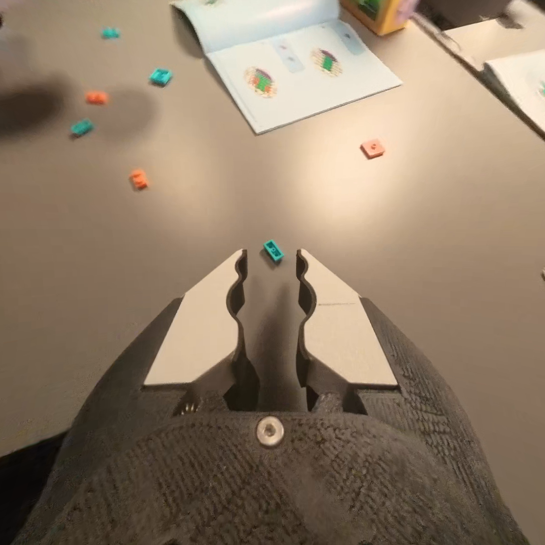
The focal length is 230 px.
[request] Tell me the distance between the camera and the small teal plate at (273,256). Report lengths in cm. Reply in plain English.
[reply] Approximately 16.5 centimetres.
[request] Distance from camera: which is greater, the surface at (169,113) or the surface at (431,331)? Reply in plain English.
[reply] The surface at (169,113) is farther.
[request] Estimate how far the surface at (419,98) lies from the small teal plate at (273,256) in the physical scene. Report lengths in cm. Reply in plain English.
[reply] Best guess: 23.8 centimetres.
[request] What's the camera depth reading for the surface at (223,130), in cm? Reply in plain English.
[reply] The surface at (223,130) sits about 21.4 centimetres away.
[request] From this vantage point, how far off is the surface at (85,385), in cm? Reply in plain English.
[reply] 13.9 centimetres, roughly.
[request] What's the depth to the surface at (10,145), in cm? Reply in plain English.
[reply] About 19.9 centimetres.
